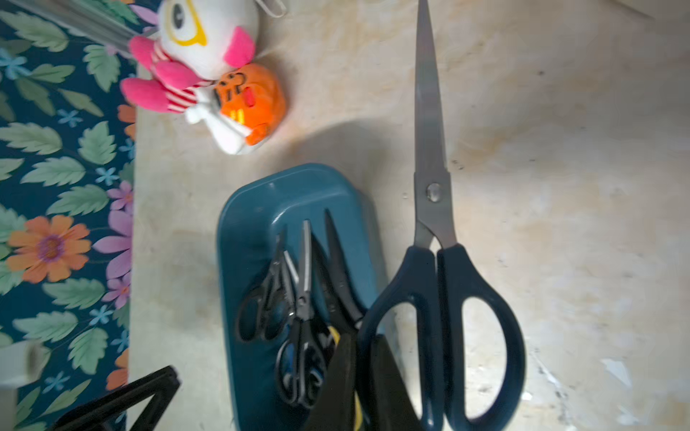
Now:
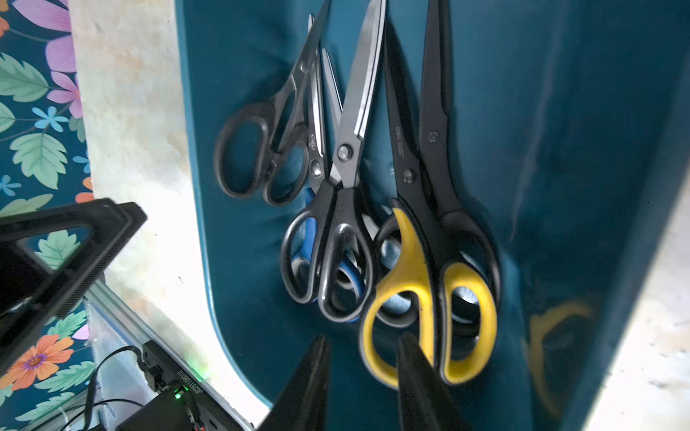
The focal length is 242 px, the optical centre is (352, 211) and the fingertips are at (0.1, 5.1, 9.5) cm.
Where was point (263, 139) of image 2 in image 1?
[258, 306]
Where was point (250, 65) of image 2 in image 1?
[249, 268]
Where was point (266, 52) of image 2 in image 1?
[255, 260]
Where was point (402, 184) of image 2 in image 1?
[330, 313]
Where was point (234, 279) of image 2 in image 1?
[249, 398]
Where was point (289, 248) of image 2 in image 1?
[280, 368]
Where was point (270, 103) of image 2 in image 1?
[261, 287]
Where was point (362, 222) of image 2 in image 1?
[317, 339]
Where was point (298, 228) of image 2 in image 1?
[284, 353]
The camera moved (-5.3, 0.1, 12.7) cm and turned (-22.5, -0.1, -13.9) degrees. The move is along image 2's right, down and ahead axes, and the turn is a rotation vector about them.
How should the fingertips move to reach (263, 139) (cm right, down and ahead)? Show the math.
Same point in image 1: (258, 306)
Lens distortion: small, but non-square pixels can throw off triangulation
Estimated depth ≈ 12.9 cm
Right of the camera ≈ -4.8 cm
Down from the camera ≈ -3.6 cm
Offset = (right, down, depth) − fingertips = (-4.8, -3.6, 12.9) − (0.1, 5.1, 9.5) = (-4.9, -8.7, 3.4) cm
Between the fingers? no
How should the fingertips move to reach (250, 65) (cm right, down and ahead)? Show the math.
Same point in image 1: (249, 268)
Lens distortion: small, but non-square pixels can throw off triangulation
Estimated depth ≈ 12.5 cm
Right of the camera ≈ -5.3 cm
Down from the camera ≈ -7.0 cm
Offset = (right, down, depth) − fingertips = (-5.3, -7.0, 12.5) − (0.1, 5.1, 9.5) = (-5.4, -12.1, 3.0) cm
Between the fingers? no
